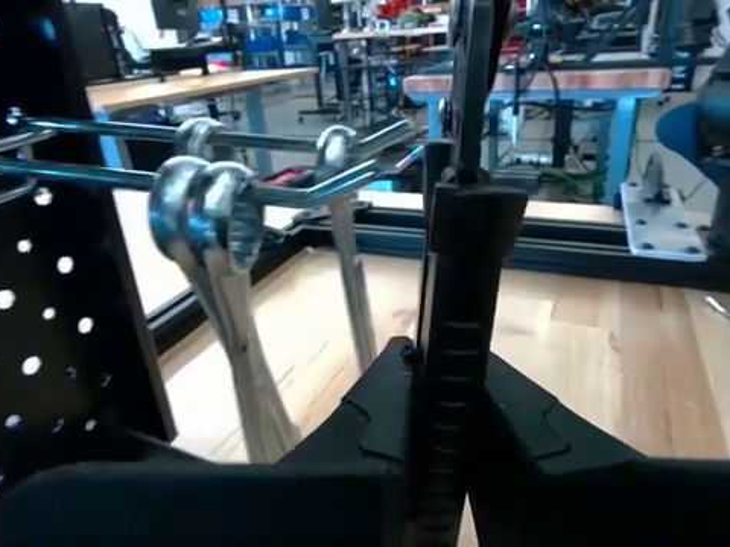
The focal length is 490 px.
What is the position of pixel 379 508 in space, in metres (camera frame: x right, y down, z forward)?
(0.001, 0.017, 0.035)

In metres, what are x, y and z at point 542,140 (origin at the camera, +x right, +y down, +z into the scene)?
(1.056, -0.791, 2.869)

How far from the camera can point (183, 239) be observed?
104 mm

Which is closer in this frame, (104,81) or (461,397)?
(461,397)

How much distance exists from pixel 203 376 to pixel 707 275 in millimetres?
351

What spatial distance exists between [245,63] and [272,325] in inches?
166.11

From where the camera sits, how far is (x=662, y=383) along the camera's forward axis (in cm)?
25.8

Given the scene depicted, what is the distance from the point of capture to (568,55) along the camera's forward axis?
5.434 ft

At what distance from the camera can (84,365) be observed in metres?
0.200

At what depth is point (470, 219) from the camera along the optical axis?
0.069m

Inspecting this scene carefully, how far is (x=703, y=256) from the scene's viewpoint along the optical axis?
1.112 feet

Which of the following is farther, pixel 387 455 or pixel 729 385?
pixel 729 385

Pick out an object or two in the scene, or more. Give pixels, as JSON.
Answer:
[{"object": "wire hook", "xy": [105, 175]}, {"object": "silver wrenches", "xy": [233, 289]}]

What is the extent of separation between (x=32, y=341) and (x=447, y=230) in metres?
0.172

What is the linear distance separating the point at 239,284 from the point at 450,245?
60 mm

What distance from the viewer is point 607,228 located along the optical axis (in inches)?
16.02

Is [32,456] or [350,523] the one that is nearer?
[350,523]

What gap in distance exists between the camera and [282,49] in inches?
175.17
